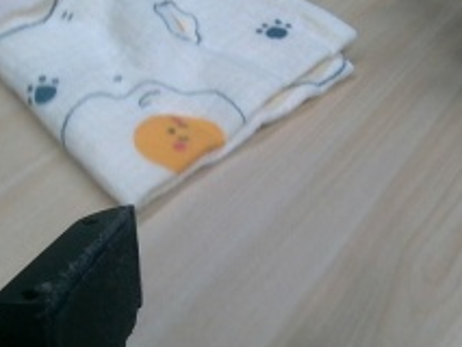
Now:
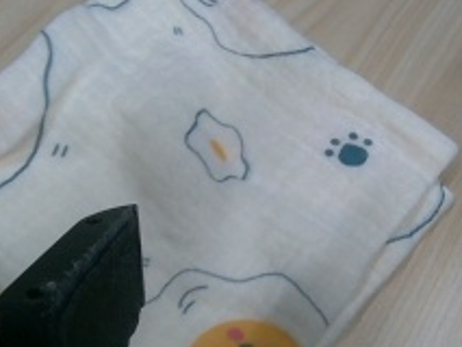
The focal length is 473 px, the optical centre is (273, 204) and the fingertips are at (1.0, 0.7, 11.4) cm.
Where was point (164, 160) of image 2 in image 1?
[138, 16]
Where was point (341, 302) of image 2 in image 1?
[257, 109]
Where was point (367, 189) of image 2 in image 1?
[285, 51]
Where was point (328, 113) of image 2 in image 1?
[261, 9]
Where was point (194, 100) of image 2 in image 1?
out of view
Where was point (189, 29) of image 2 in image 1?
out of view
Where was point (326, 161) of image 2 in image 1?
[256, 35]
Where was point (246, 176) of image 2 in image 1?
[197, 43]
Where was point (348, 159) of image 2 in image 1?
[272, 35]
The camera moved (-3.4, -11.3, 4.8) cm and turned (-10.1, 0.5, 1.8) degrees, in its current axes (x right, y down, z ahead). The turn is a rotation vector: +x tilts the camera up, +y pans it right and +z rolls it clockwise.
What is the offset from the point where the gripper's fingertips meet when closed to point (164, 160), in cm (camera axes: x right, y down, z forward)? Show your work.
In image 1: (138, 16)
Lens distortion: small
With the camera's turn undone = (138, 16) rotated by (10.1, -0.5, -1.8) degrees = (113, -85)
Disparity in y = -85 - 160 = -245 px
Pixels from centre = -85 - 204 = -289 px
Depth = (focal length × move down - pixels from centre × move ahead) / disparity = (473 × (-11.3) - (-289) × 4.8) / (-245) = (-5344.9 - (-1387.2)) / (-245) = -3957.7 / (-245) = 16.2 cm
Right of the camera = (x - centre x) × depth / focal length = (164 - 273) × 16.2 / 473 = -3.7 cm
Down from the camera = (y - centre y) × depth / focal length = (160 - 204) × 16.2 / 473 = -1.5 cm
From the fingertips = (right, down, depth) - fingertips = (-3.7, -1.5, 16.2) - (1.0, 0.7, 11.4) = (-4.7, -2.2, 4.8) cm
Between the fingers? no
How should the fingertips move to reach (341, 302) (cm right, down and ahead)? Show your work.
In image 1: (257, 109)
Lens distortion: small
With the camera's turn undone = (257, 109) rotated by (10.1, -0.5, -1.8) degrees = (247, 19)
Disparity in y = 19 - 302 = -283 px
Pixels from centre = 19 - 204 = -185 px
Depth = (focal length × move down - pixels from centre × move ahead) / disparity = (473 × (-11.3) - (-185) × 4.8) / (-283) = (-5344.9 - (-888)) / (-283) = -4456.9 / (-283) = 15.7 cm
Right of the camera = (x - centre x) × depth / focal length = (341 - 273) × 15.7 / 473 = 2.3 cm
Down from the camera = (y - centre y) × depth / focal length = (302 - 204) × 15.7 / 473 = 3.3 cm
From the fingertips = (right, down, depth) - fingertips = (2.3, 3.3, 15.7) - (1.0, 0.7, 11.4) = (1.3, 2.6, 4.3) cm
Between the fingers? no
